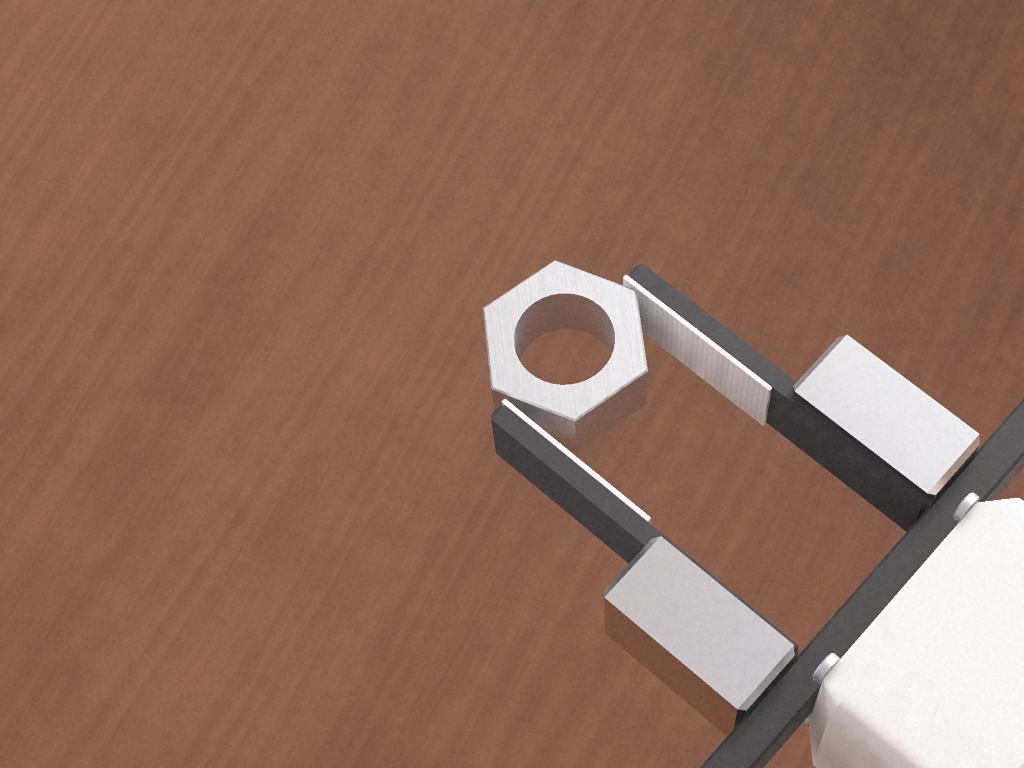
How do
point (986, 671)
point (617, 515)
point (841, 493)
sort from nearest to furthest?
point (986, 671) → point (617, 515) → point (841, 493)

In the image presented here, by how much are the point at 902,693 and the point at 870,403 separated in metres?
0.05

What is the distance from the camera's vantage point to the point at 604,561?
110.7cm

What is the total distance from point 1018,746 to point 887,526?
82.8 cm

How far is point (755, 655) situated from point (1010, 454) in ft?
0.18

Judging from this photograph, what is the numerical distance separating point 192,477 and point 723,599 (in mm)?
844

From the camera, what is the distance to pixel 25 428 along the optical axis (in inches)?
44.97

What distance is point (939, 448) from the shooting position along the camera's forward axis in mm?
321

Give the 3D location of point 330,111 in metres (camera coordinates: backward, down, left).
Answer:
(-1.209, -0.162, 0.108)

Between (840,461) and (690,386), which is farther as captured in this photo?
(690,386)

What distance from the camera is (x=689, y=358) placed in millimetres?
343

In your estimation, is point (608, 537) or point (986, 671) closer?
point (986, 671)

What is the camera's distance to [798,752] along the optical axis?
3.503 ft

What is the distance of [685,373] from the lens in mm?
1145

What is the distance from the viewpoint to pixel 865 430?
12.69 inches

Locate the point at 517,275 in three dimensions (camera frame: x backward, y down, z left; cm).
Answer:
(-116.8, -6.2, -0.3)

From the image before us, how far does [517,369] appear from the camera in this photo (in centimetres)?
33.3

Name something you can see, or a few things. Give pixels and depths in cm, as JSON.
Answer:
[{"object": "nut", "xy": [576, 309], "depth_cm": 34.3}]
